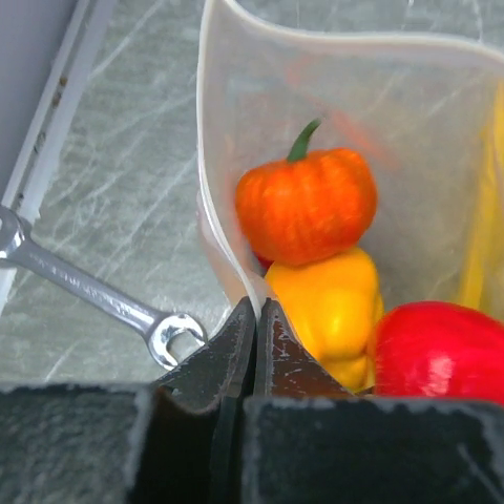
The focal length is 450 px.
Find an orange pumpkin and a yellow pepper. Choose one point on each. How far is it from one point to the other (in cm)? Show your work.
Orange pumpkin: pixel (307, 194), depth: about 22.7 cm
Yellow pepper: pixel (324, 289), depth: about 23.4 cm
Difference across the image: about 4.9 cm
Depth difference = 23.4 - 22.7 = 0.7 cm
Total distance = sqrt(difference across the image^2 + depth difference^2) = sqrt(4.9^2 + 0.7^2) = 4.9 cm
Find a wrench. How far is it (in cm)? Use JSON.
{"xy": [9, 249], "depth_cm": 37.0}
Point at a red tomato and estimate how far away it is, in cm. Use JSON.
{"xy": [452, 354], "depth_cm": 17.4}
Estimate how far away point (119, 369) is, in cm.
34.9
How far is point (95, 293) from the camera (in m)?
0.359
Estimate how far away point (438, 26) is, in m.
0.425
